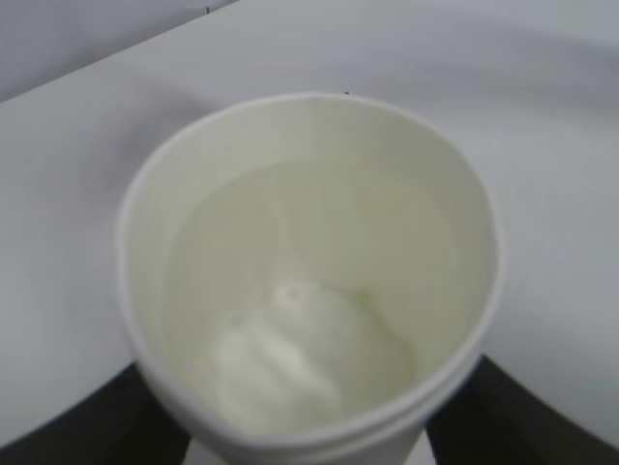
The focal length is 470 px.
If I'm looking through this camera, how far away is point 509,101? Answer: 323 mm
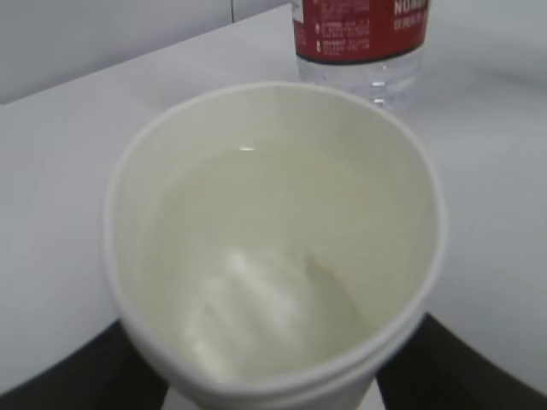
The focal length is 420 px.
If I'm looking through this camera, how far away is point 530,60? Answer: 411 mm
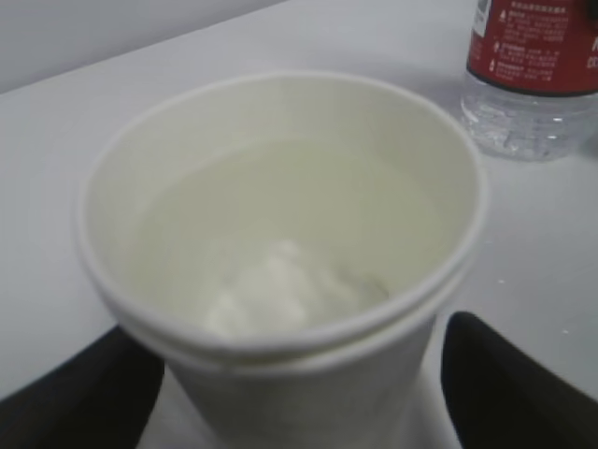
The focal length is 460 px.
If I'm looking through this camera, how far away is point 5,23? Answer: 313 mm
